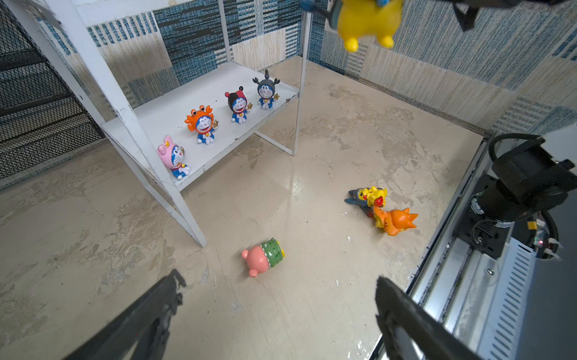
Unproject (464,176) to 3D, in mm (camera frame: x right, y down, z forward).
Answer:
(443, 6, 477)

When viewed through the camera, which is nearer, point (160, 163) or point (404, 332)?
point (404, 332)

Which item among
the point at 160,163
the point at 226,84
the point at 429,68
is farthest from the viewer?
the point at 429,68

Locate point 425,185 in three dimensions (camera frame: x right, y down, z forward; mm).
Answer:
(340, 25, 462)

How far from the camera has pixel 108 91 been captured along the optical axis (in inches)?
5.74

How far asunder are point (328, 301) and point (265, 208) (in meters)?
0.191

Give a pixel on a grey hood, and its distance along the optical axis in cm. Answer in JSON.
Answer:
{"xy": [267, 91], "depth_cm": 32.9}

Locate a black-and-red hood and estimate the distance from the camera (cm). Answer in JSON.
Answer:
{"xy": [237, 104], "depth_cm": 30.2}

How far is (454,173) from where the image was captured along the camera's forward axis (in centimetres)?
48.3

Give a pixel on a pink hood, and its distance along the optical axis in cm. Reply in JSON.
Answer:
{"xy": [173, 156], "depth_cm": 23.4}

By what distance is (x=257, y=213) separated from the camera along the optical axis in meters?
0.416

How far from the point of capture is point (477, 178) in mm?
471

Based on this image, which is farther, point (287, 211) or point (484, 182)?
point (484, 182)

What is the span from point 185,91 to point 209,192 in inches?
7.77

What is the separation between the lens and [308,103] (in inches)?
26.01

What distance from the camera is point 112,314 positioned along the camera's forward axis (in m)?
0.312

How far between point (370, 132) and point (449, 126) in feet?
0.790

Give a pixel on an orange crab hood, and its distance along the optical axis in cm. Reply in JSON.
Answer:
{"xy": [201, 123], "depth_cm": 27.4}

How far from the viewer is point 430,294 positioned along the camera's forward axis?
1.087 feet

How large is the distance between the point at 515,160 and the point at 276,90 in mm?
410

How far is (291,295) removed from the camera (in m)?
0.326
